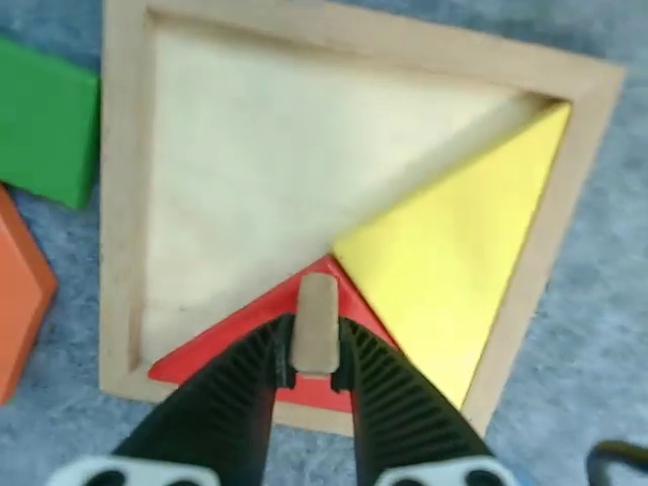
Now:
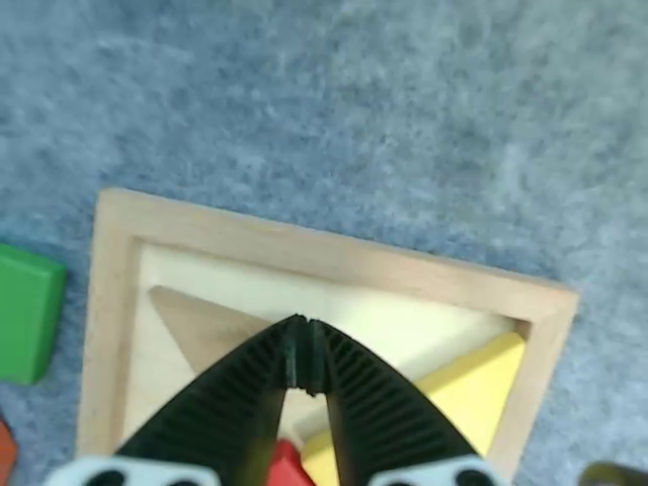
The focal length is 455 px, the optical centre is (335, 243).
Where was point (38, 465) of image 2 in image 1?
[76, 300]
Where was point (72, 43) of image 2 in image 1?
out of view
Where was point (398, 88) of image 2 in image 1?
out of view
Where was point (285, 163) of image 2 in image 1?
out of view
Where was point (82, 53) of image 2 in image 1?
out of view
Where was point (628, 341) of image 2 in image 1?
out of view
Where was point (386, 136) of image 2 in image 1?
out of view
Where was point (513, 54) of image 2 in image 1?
out of view
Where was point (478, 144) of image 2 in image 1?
out of view
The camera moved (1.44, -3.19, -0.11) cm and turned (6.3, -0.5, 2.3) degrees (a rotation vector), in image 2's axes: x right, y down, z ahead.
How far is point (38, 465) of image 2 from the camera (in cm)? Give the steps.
Match in image 1: (76, 300)
Lens distortion: small
Corrected for the turn = (76, 300) rotated by (-6.3, 0.5, -2.3) degrees = (79, 362)
Shift in y = 362 - 465 = -103 px
Pixels from centre = 362 - 243 = 119 px
Depth = (focal length * move down - pixels from centre * move ahead) / shift = (455 * (-3.19) - 119 * (-0.11)) / (-103) = (-1451.45 - (-13.09)) / (-103) = -1438.36 / (-103) = 14.0 cm
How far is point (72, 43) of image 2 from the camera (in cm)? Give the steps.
Match in image 1: out of view, so can't triangulate
Depth by eye ~ 11.0 cm
